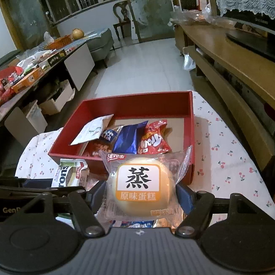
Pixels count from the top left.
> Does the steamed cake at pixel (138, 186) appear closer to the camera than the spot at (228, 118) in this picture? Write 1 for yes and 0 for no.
1
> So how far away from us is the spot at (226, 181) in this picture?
0.236 m from the camera.
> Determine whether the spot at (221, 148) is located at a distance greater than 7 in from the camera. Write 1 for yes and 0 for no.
1
